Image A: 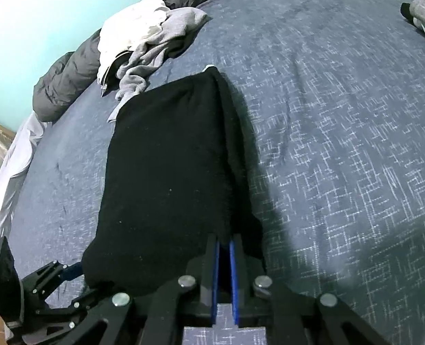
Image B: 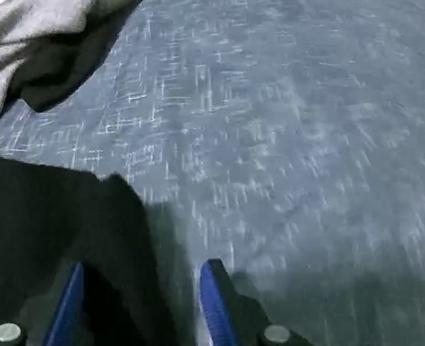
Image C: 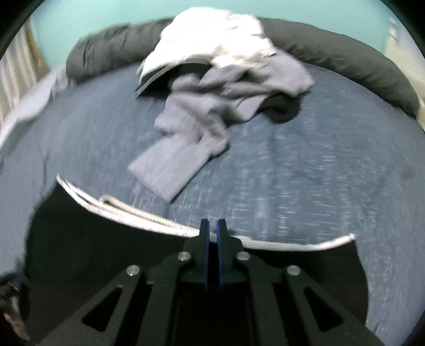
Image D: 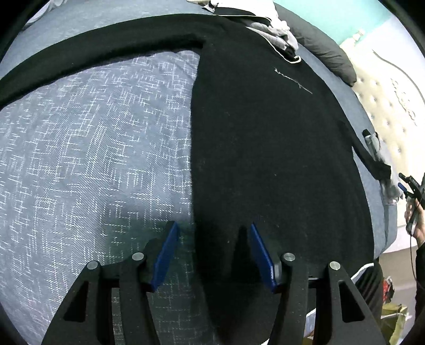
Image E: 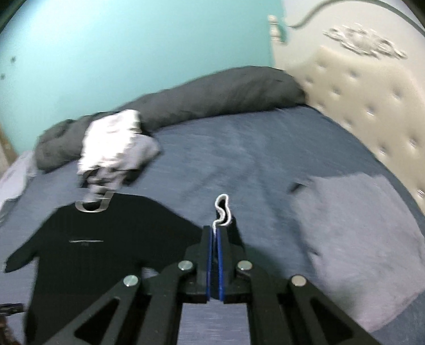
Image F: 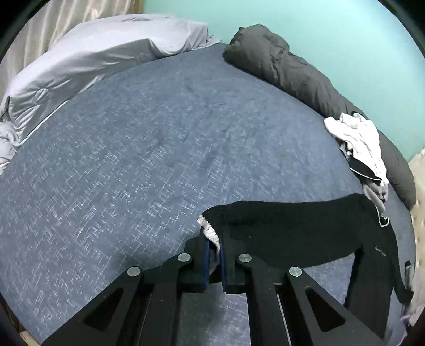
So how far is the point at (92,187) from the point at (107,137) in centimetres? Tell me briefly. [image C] That's roughly 10.0 cm.
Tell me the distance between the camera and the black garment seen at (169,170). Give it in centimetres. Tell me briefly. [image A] That's 21.4 cm.
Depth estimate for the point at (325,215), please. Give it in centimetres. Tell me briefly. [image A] The depth is 14.8 cm.
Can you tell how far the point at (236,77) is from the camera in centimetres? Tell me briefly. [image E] Its depth is about 78.7 cm.
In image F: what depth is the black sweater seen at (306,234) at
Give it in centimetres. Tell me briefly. It's about 22.3 cm away.
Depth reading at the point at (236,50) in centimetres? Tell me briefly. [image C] About 21.3 cm from the camera.
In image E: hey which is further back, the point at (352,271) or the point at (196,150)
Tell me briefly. The more distant is the point at (196,150).
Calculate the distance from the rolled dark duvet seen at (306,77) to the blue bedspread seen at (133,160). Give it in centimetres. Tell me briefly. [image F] That's roughly 74.6 cm.
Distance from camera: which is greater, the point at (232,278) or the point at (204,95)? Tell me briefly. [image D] The point at (204,95) is the more distant one.
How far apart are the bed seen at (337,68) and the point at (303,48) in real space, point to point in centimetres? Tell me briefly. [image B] About 3.1 cm apart.
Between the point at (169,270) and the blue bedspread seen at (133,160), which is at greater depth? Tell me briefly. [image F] The blue bedspread seen at (133,160), I'd say.
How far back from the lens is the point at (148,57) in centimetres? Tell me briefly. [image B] 24.6 cm or so.
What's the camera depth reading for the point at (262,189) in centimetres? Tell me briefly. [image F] It's roughly 28.1 cm from the lens.
